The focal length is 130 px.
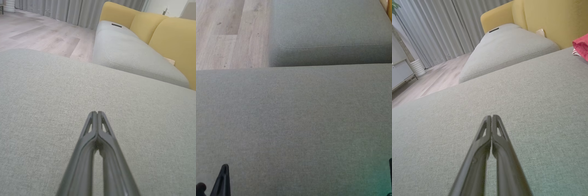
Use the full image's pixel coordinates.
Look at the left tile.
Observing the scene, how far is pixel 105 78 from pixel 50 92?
0.554 ft

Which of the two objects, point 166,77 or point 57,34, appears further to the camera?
point 57,34

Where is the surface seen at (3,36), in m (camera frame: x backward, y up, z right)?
(-1.483, 0.697, -1.076)

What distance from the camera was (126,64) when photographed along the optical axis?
2.316ft

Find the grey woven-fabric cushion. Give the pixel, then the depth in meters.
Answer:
[3,114], 0.204 meters

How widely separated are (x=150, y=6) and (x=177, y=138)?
3338 millimetres

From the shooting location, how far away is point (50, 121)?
21.5 centimetres

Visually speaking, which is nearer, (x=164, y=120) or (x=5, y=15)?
(x=164, y=120)

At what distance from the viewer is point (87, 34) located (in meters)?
2.857

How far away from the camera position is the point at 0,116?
0.199 m

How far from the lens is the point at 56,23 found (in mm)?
2887

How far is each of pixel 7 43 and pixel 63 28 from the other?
1635 mm

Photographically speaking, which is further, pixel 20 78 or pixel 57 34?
pixel 57 34

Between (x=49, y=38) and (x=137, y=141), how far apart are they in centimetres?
201.6

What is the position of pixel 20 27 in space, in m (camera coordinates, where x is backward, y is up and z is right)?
(-1.955, 1.047, -1.146)

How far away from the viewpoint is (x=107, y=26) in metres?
1.737

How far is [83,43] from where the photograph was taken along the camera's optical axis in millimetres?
2178

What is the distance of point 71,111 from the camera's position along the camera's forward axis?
0.801ft
